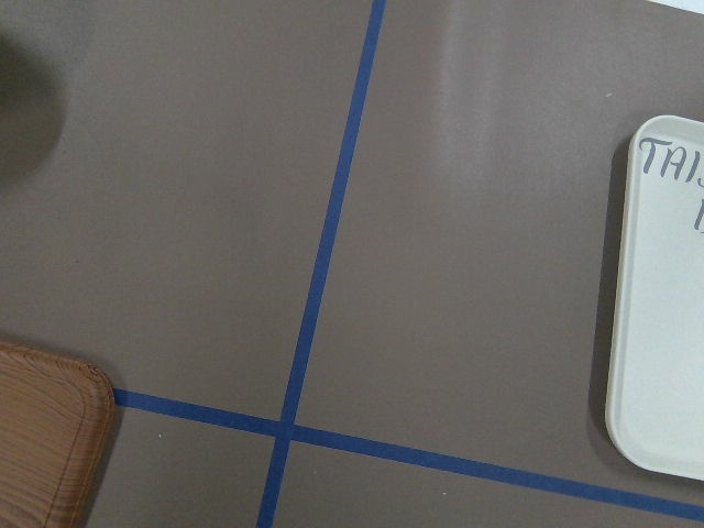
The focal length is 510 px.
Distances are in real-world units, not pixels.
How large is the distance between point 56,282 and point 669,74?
1.635 feet

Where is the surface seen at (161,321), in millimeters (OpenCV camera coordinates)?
(-130, 37, 348)

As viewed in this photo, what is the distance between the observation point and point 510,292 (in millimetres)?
372

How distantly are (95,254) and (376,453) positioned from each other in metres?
0.236

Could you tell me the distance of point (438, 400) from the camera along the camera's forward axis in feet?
1.156

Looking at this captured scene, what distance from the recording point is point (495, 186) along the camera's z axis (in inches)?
15.26

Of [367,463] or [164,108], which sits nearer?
[367,463]

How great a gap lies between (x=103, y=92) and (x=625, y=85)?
16.04 inches

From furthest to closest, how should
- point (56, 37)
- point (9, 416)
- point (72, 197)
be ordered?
point (56, 37) → point (72, 197) → point (9, 416)

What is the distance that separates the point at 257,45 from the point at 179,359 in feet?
0.795

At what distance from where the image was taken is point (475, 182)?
0.387m

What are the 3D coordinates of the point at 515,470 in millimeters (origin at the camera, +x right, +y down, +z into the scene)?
(111, 138, 347)

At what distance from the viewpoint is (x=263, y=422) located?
0.341 m

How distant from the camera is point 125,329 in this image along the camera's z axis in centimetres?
34.5

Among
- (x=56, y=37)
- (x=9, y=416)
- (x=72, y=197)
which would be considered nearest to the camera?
(x=9, y=416)

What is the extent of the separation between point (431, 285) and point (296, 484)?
0.535 feet

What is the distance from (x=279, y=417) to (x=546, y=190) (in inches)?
10.11

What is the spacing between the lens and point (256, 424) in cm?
34.0

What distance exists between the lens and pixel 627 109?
41.0 cm

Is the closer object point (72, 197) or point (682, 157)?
point (72, 197)

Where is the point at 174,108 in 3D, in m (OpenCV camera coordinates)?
(-0.132, -0.118, 0.379)

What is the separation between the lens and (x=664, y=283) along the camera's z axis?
1.248 feet
